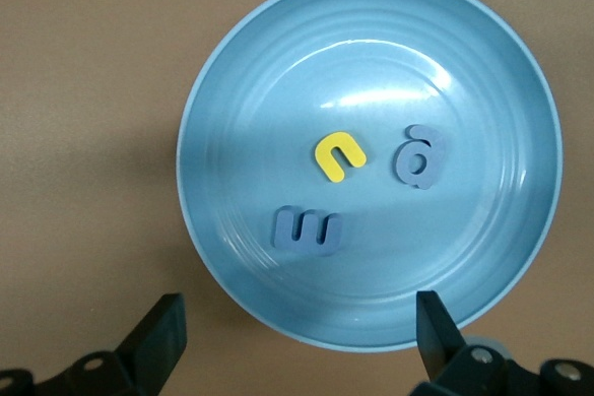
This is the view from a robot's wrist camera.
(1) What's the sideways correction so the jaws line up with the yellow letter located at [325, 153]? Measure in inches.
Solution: right: 0.4 inches
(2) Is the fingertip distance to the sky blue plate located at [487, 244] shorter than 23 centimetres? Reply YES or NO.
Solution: YES
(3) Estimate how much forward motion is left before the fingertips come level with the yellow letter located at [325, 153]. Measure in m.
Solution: 0.053 metres
